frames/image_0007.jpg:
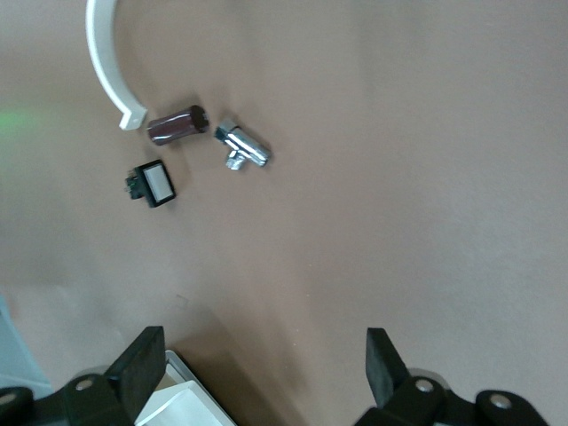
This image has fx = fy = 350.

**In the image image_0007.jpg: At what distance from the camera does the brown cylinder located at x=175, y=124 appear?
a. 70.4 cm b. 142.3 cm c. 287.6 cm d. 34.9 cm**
d

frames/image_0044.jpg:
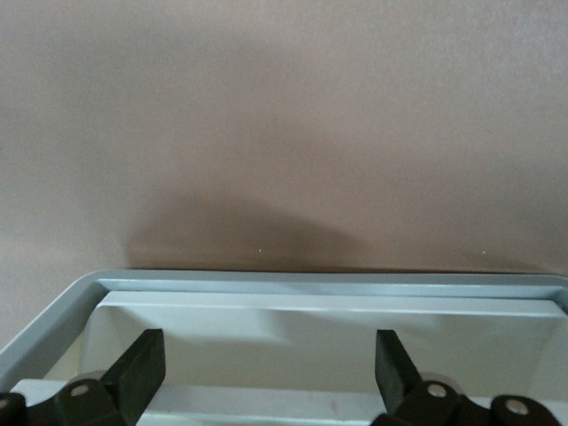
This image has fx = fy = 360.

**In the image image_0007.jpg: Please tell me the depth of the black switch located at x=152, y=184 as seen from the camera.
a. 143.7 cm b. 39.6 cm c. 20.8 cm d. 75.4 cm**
b

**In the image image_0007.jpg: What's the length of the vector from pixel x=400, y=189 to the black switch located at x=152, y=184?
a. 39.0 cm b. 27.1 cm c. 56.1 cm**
b

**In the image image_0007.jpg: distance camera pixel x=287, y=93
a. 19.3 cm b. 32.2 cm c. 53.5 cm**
b

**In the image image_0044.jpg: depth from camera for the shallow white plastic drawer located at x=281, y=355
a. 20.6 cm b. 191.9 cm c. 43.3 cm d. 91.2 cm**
a

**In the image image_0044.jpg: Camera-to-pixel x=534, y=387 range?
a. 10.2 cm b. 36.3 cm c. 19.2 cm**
c

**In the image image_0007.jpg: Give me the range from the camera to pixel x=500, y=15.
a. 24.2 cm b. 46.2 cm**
a

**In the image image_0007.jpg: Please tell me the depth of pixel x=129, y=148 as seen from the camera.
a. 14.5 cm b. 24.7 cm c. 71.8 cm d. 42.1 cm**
d

